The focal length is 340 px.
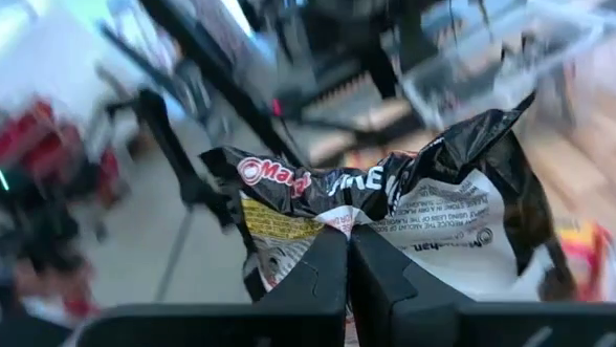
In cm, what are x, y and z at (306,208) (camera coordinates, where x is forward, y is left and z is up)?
(11.1, 0.0, -1.1)

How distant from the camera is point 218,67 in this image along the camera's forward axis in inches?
26.09

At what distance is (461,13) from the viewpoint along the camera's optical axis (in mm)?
642

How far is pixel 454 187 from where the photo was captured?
0.355ft

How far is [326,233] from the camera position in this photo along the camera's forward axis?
93 mm

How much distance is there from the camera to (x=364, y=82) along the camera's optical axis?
3.457 feet

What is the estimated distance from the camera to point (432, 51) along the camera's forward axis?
66.5cm

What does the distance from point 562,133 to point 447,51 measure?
246 mm

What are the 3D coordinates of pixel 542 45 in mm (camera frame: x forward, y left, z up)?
(537, -379, 207)

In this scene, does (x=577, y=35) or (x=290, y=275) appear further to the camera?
(x=577, y=35)

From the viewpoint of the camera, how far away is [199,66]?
0.658 meters

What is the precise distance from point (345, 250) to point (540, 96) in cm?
53.1

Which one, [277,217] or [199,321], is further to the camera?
[277,217]

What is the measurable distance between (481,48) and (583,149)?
0.242 meters

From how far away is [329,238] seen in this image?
8.9 centimetres

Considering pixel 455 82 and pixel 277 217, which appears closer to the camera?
pixel 277 217

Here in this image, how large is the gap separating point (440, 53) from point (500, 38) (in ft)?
0.342
